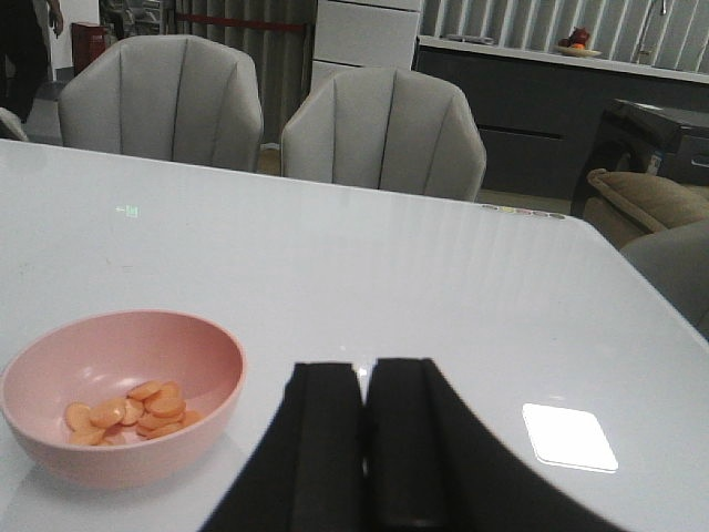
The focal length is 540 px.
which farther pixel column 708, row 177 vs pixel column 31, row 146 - Pixel column 708, row 177.
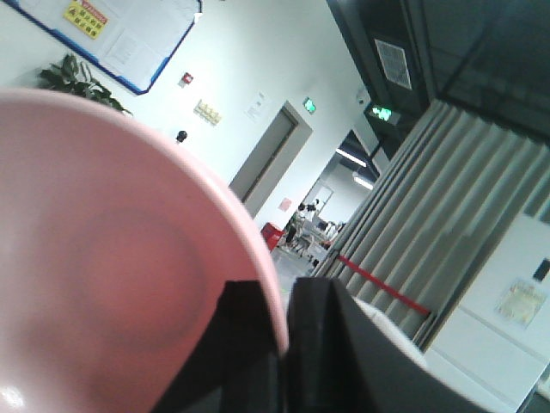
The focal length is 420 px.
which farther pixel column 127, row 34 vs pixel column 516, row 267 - Pixel column 127, row 34.
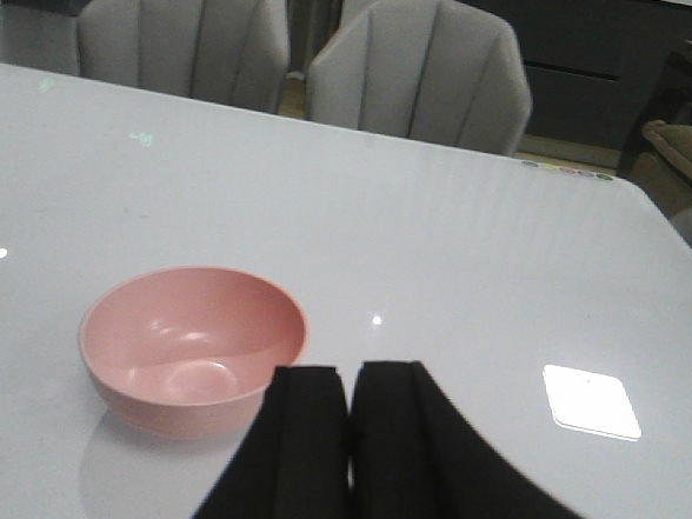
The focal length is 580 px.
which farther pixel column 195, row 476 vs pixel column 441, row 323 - Pixel column 441, row 323.
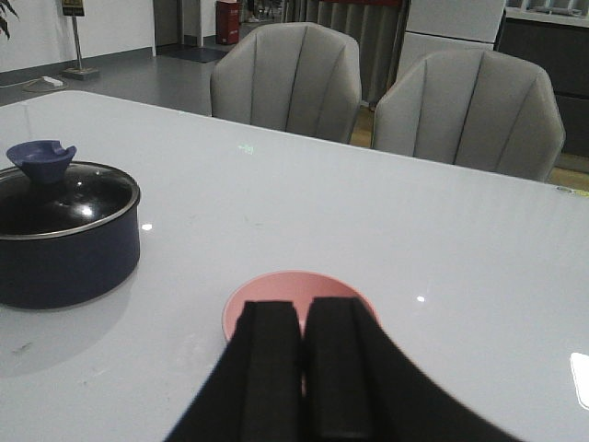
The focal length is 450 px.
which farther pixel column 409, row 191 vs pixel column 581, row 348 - Pixel column 409, row 191.
